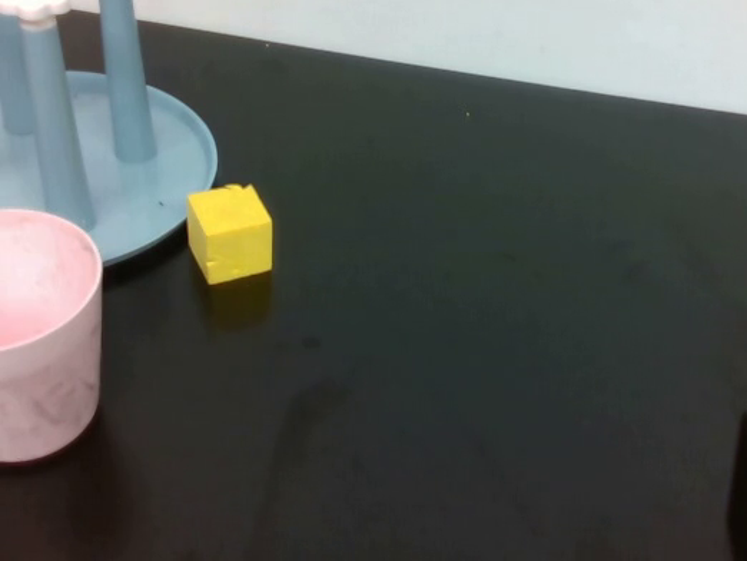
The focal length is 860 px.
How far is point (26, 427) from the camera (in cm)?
26.0
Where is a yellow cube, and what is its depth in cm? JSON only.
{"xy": [231, 225], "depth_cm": 33.3}
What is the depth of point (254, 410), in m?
0.297
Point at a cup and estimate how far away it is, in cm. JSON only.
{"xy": [49, 259], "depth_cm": 28.0}
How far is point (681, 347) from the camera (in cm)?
35.0
